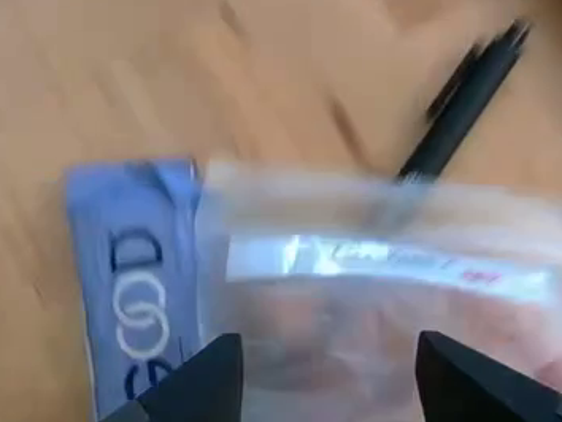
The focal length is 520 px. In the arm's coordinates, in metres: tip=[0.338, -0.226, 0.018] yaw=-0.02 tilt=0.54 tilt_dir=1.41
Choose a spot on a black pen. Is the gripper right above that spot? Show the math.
Black pen: at (461, 92)
Where the gripper would land: (318, 356)
Gap right in the picture ~ 0.042 m
Gap up in the picture ~ 0.077 m
Picture right, in the arm's axes = (cos(yaw), sin(yaw)) = (cos(-0.02), sin(-0.02)) = (1.000, -0.020)
Picture up, in the arm's axes = (-sin(yaw), cos(yaw)) = (0.020, 1.000)
Move = gap right * picture right + gap up * picture up = 0.042 * (1.000, -0.020) + 0.077 * (0.020, 1.000) = (0.044, 0.076) m
New position = tip + move = (0.338, -0.226) + (0.044, 0.076) = (0.382, -0.150) m
Distance to move = sqrt(0.044**2 + 0.076**2) = 0.088 m
Lined up (within 0.02 m)? 0.088 >= 0.02, so no
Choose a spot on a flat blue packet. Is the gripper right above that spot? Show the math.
Flat blue packet: at (137, 322)
Where the gripper would land: (318, 356)
Gap right in the picture ~ -0.046 m
Gap up in the picture ~ 0.007 m
Picture right, in the arm's axes = (cos(yaw), sin(yaw)) = (cos(-0.02), sin(-0.02)) = (1.000, -0.020)
Picture up, in the arm's axes = (-sin(yaw), cos(yaw)) = (0.020, 1.000)
Move = gap right * picture right + gap up * picture up = -0.046 * (1.000, -0.020) + 0.007 * (0.020, 1.000) = (-0.046, 0.008) m
New position = tip + move = (0.338, -0.226) + (-0.046, 0.008) = (0.292, -0.218) m
Distance to move = sqrt((-0.046)**2 + 0.008**2) = 0.047 m
Lined up (within 0.02 m)? 0.047 >= 0.02, so no
